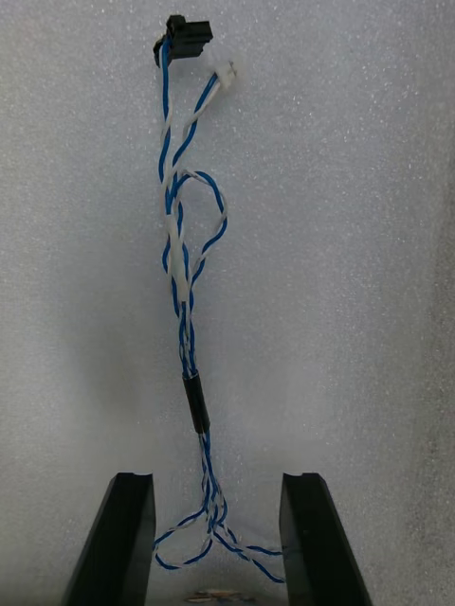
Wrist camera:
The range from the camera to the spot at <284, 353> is 11.5cm.
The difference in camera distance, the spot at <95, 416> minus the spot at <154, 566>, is -2.4cm.
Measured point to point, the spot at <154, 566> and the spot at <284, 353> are 10.4cm apart.
